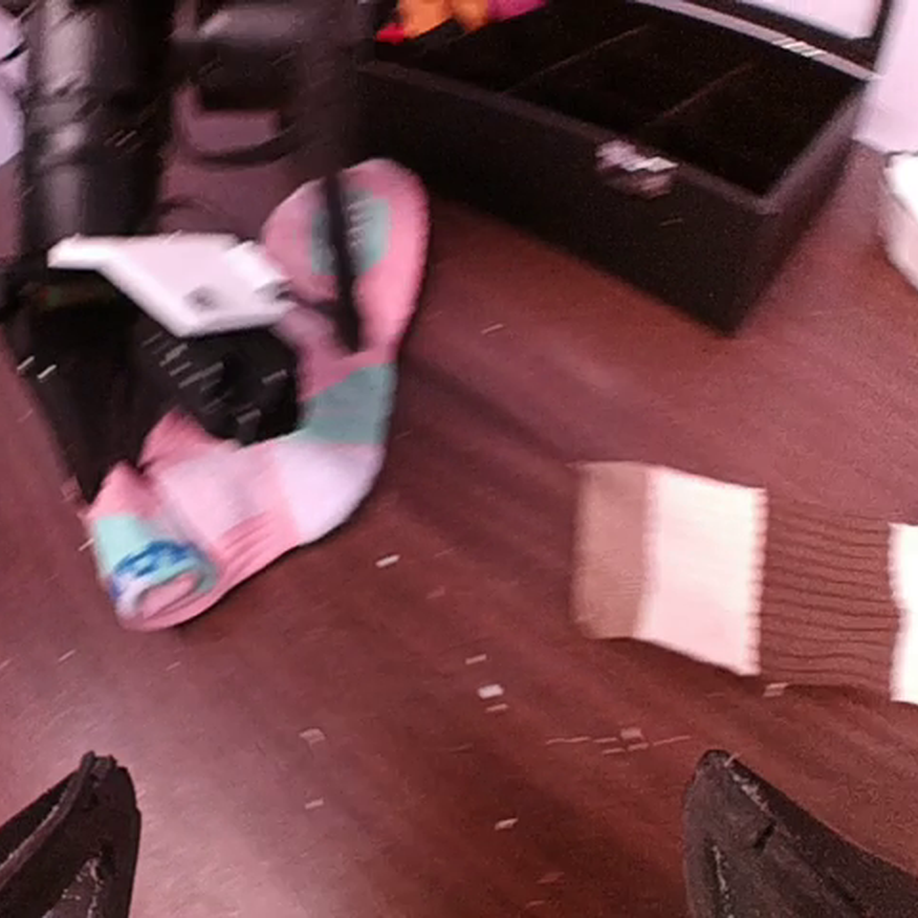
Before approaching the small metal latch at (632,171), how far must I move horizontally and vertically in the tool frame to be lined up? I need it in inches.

Move 3.9 inches right and 3.9 inches up.

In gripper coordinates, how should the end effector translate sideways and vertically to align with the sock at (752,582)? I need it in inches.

Go 5.0 inches right and 1.6 inches down.

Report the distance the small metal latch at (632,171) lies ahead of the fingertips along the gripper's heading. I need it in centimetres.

About 21.9 centimetres, forward only.

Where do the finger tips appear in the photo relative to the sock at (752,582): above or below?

In the photo, the finger tips are below the sock at (752,582).

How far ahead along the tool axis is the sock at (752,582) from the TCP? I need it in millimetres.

About 111 millimetres along the axis.

